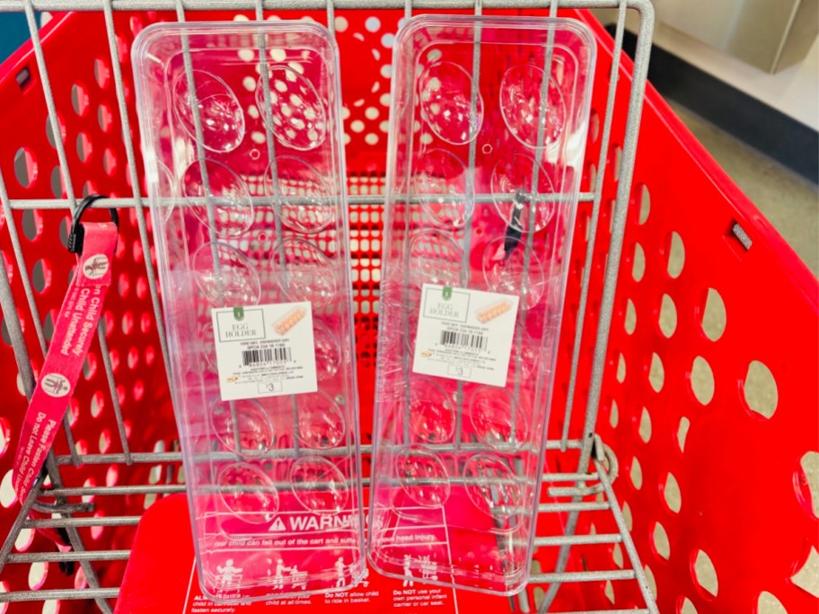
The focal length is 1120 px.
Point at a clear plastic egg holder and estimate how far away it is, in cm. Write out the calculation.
Position in the image: (256, 255)
Opposite edges: (229, 26), (283, 592)
Size in the image = √((283 - 229)² + (592 - 26)²) = 569 px
Real size ≈ 34.7 cm
Depth = focal length × real size / size in the image = 1120 × 34.7 / 569 = 68.3 cm
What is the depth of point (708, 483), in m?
0.69
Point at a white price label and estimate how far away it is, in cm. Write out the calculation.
Position in the image: (265, 350)
Opposite edges: (216, 354), (314, 346)
Size in the image = √((314 - 216)² + (354 - 346)²) = 98 px
Real size ≈ 5.9 cm
Depth = focal length × real size / size in the image = 1120 × 5.9 / 98 = 67.4 cm
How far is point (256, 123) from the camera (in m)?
0.66
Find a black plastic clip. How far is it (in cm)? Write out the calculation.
Position in the image: (515, 223)
Opposite edges: (506, 259), (523, 189)
Size in the image = √((523 - 506)² + (259 - 189)²) = 72 px
Real size ≈ 4.4 cm
Depth = focal length × real size / size in the image = 1120 × 4.4 / 72 = 68.4 cm
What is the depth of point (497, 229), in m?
0.70
